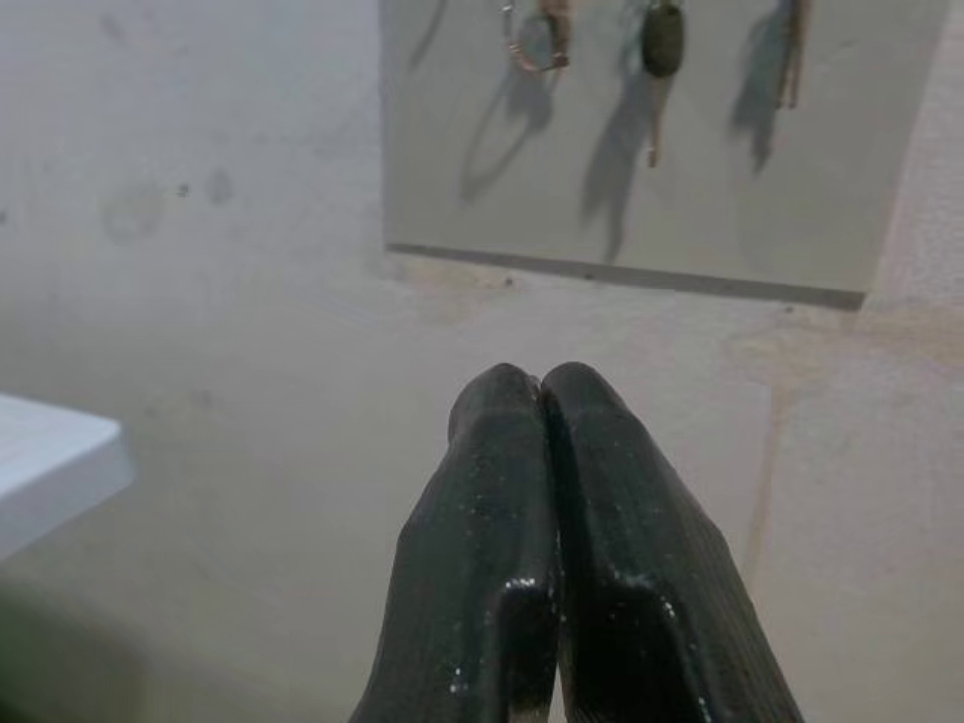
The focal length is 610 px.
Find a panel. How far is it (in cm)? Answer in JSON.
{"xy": [663, 167], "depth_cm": 33.4}
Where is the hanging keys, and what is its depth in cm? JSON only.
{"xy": [657, 44], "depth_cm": 30.4}
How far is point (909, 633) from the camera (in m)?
0.380
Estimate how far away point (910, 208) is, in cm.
30.0
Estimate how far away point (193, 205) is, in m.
0.481
